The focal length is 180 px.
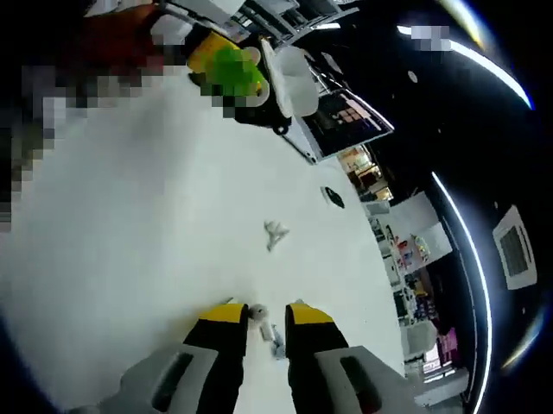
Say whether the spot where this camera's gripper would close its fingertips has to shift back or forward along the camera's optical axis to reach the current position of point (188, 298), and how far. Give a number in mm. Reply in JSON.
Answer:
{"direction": "back", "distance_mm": 31}

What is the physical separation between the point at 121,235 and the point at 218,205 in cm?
8.7

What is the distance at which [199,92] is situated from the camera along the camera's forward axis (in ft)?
0.700

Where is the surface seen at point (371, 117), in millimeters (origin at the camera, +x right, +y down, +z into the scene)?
(312, -310, 434)

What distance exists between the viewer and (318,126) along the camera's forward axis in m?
0.525

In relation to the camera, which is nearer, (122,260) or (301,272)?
(122,260)

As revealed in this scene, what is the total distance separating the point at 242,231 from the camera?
0.162 meters

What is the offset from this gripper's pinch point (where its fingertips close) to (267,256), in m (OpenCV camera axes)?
(-0.014, -0.019, 0.044)

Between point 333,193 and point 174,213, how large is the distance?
40.5cm

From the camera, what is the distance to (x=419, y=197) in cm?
399.4

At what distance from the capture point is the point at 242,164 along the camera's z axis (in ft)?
0.700

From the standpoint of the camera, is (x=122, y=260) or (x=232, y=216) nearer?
(x=122, y=260)

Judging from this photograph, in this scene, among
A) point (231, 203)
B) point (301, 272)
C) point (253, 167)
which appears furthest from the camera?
point (253, 167)

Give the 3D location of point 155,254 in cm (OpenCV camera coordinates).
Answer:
(-6.9, 2.2, 9.4)

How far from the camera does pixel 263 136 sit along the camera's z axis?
1.018 feet

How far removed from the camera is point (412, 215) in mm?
3992

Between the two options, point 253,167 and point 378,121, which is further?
point 378,121

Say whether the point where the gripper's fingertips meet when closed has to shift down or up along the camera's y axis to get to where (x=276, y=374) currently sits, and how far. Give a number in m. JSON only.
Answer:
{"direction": "down", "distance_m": 0.072}

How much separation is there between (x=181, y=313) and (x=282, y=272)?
0.110 metres

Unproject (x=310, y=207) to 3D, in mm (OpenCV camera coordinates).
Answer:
(73, -19, 318)

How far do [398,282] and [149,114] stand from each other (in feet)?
10.386

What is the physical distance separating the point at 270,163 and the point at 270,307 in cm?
20.9

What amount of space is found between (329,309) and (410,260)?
3.795m

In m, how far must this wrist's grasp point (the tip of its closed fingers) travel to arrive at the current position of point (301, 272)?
0.081

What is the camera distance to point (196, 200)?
0.451 ft

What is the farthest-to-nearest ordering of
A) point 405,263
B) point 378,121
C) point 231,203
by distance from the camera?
point 405,263, point 378,121, point 231,203

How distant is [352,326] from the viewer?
0.796ft
